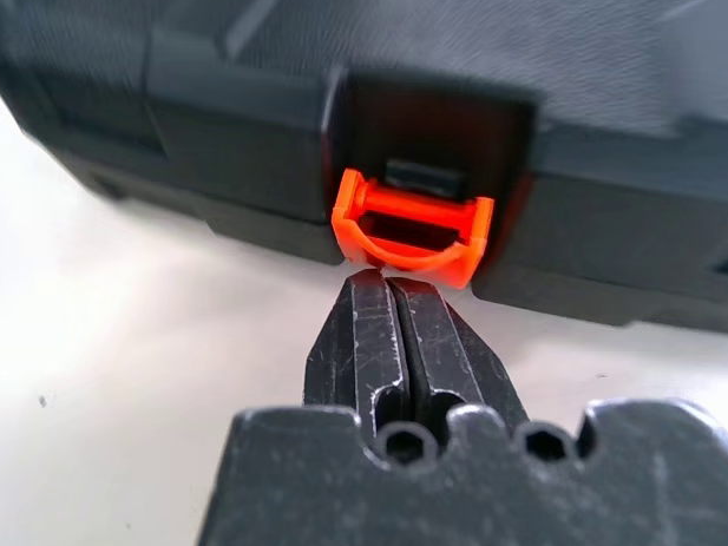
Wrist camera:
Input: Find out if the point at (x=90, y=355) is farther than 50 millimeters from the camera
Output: yes
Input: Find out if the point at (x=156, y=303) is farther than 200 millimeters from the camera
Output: no
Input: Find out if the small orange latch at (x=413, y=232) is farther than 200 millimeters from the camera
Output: no
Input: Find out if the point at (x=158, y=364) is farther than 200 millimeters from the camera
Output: no
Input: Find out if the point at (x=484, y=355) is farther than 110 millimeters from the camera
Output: no
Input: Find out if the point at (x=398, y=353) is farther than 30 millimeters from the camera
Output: yes
